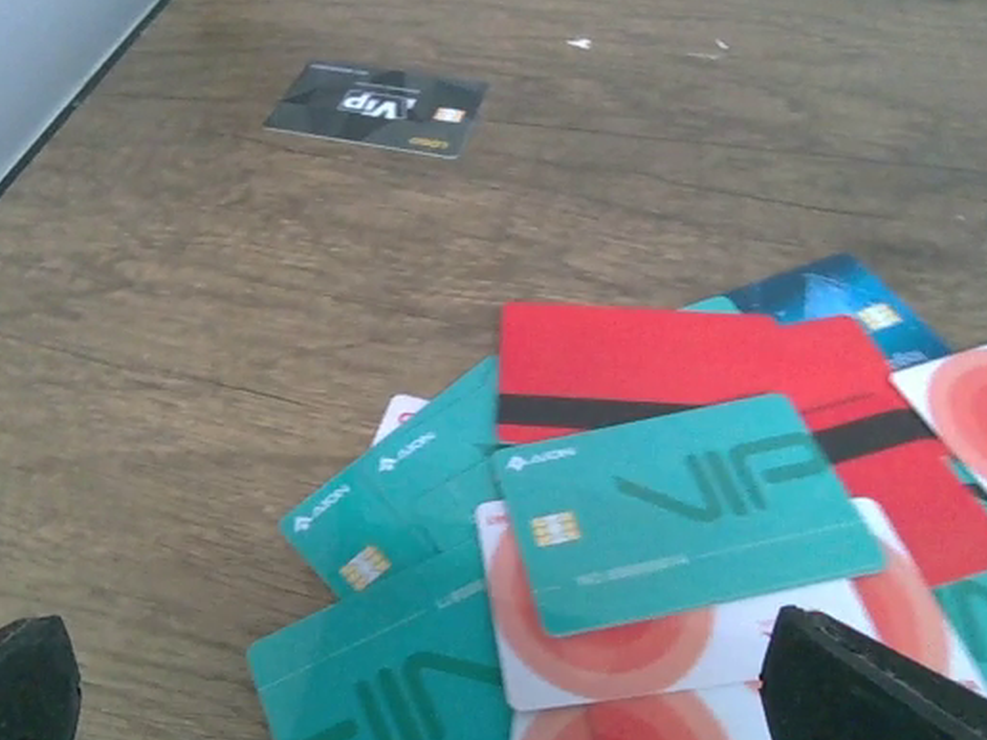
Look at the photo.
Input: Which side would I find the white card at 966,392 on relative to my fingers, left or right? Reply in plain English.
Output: Confirmed: right.
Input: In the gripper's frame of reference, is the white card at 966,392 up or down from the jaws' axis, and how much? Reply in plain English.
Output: Move 20 mm down.
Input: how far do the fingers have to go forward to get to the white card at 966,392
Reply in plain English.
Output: Around 123 mm to go.
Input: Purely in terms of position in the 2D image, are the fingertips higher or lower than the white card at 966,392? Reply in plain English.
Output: In the 2D image, the fingertips appear lower than the white card at 966,392.
